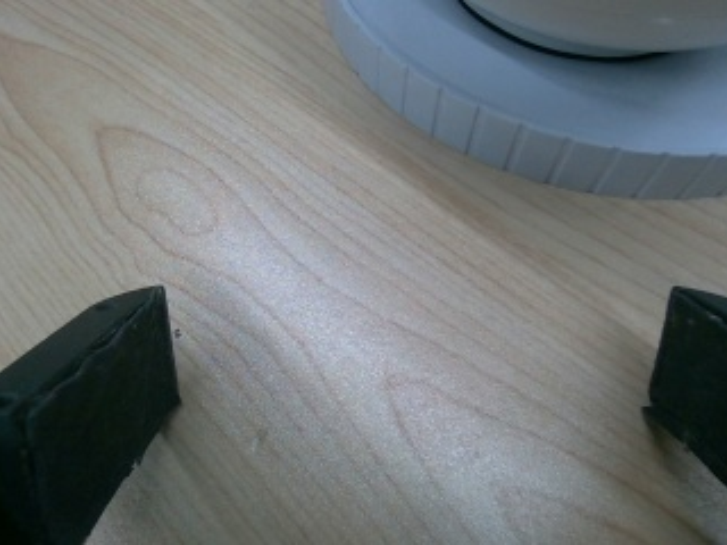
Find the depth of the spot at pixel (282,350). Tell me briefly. I'd estimate 3.9 in.
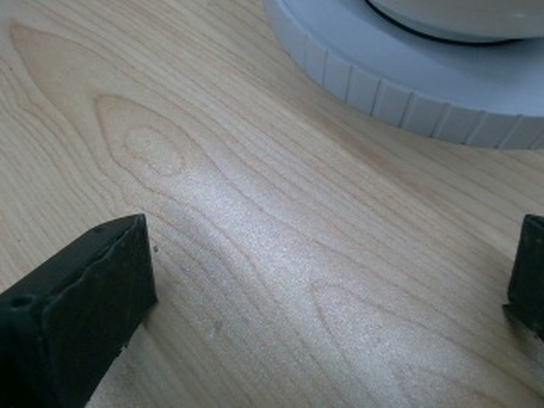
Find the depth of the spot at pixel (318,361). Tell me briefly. I'd estimate 3.4 in.
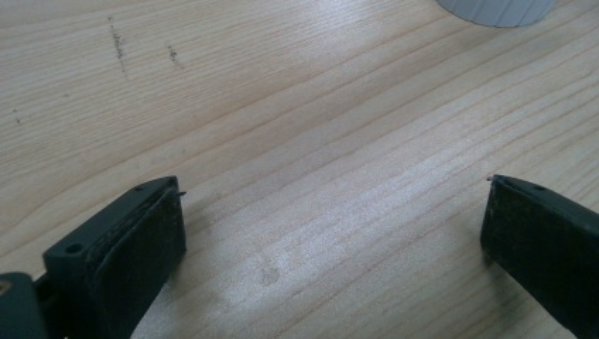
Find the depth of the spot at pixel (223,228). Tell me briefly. I'd estimate 3.9 in.
